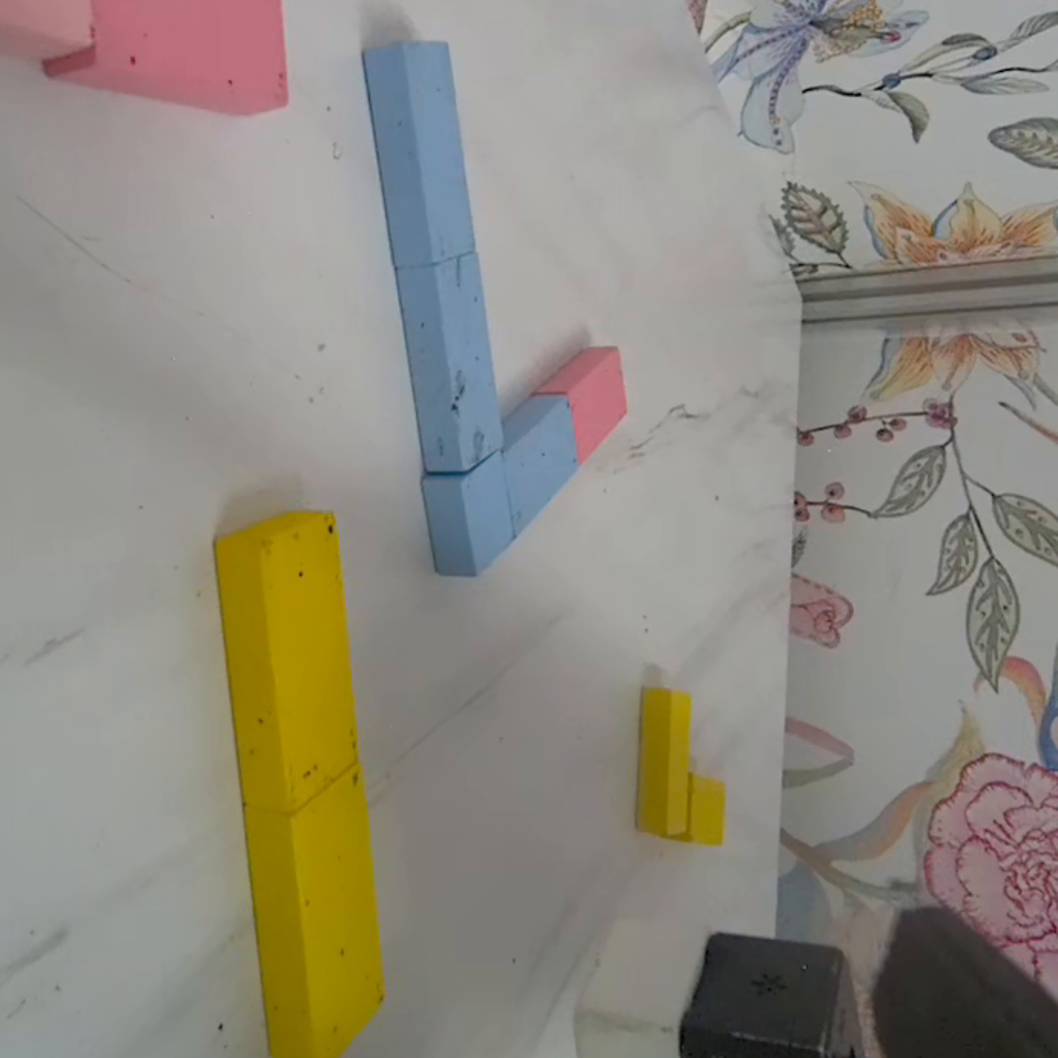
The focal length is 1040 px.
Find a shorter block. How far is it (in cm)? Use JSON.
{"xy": [309, 856], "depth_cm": 24.0}
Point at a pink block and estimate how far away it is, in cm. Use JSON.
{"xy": [186, 11], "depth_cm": 21.5}
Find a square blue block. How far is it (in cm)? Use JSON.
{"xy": [412, 94], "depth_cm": 29.7}
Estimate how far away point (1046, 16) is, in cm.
63.6
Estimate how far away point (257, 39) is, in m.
0.235
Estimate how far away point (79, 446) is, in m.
0.206
